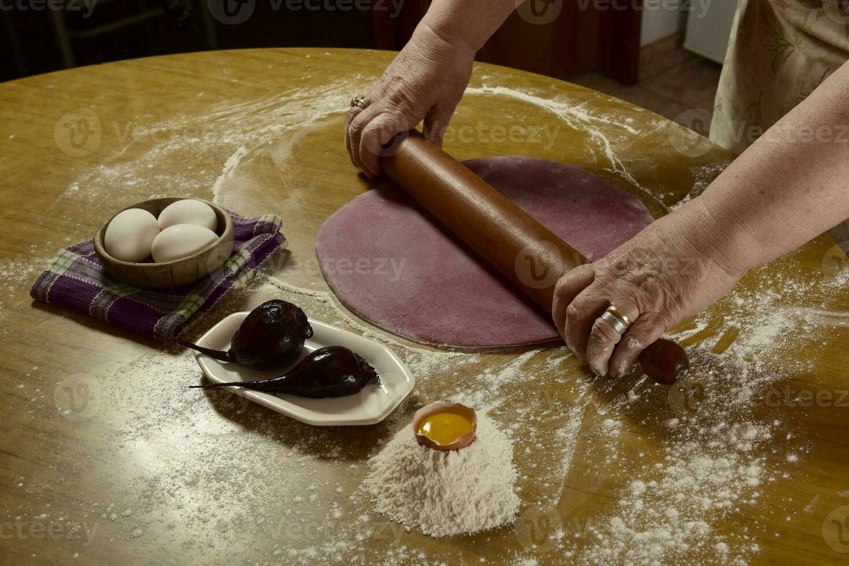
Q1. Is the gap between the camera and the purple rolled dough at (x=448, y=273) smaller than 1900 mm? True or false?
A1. true

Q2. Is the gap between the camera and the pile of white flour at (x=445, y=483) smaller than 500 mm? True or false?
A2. false

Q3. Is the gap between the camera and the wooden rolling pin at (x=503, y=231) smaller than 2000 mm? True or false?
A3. true

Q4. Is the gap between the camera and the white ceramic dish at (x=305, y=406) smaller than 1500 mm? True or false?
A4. true

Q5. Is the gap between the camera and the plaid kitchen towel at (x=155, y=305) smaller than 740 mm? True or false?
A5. false

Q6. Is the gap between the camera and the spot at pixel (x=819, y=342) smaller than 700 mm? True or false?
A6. false

